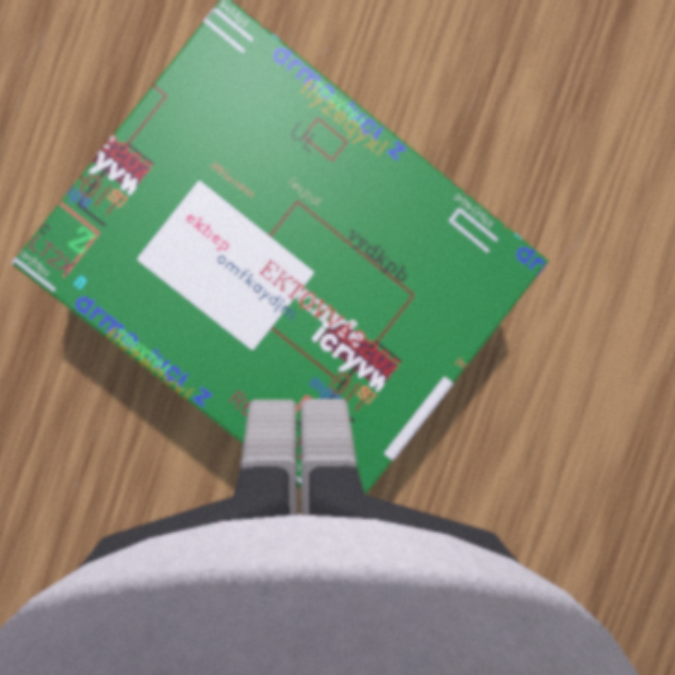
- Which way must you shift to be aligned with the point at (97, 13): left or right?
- left
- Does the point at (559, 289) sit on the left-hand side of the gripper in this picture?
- no
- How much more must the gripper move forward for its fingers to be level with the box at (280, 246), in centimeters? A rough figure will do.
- approximately 4 cm
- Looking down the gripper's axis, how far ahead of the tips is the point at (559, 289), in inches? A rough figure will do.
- approximately 3 in
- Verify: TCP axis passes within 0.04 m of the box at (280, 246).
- yes
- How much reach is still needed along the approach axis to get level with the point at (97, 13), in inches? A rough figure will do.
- approximately 4 in
